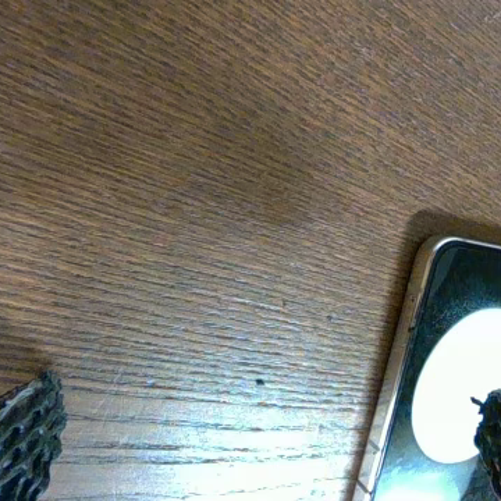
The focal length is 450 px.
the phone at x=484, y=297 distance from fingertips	0.09 m.
